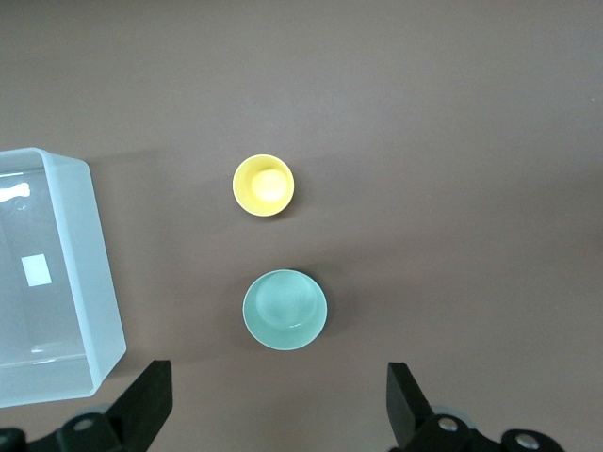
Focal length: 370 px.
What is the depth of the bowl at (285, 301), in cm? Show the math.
Physical size ≈ 12.4 cm
Opposite edges: (243, 309), (326, 309)
Apparent size = 326 − 243 = 83 px
Depth = focal length × physical size / apparent size = 370 × 12.4 / 83 = 55.3 cm
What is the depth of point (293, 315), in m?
0.566
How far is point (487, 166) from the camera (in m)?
0.533
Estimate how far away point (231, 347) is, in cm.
57.8
